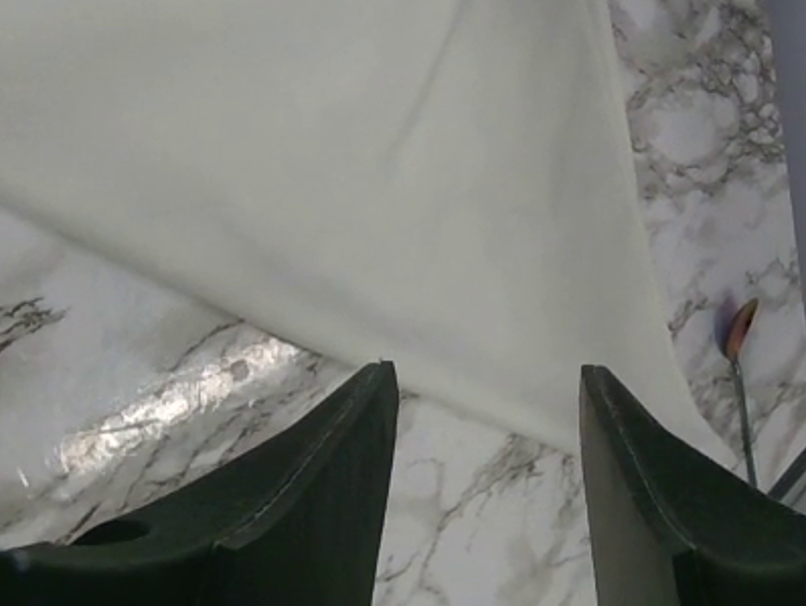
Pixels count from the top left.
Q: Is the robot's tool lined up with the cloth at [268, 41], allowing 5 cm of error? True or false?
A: False
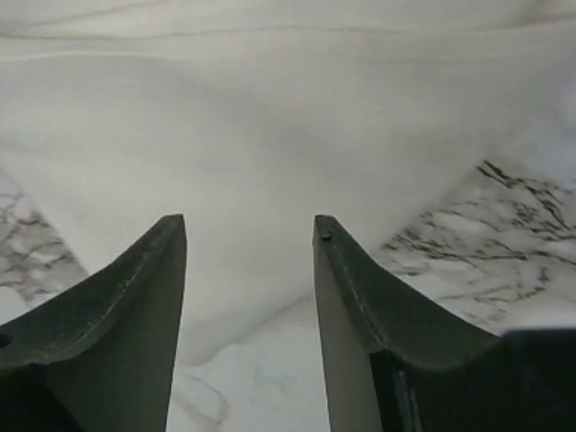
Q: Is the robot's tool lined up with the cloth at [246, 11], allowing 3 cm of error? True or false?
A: True
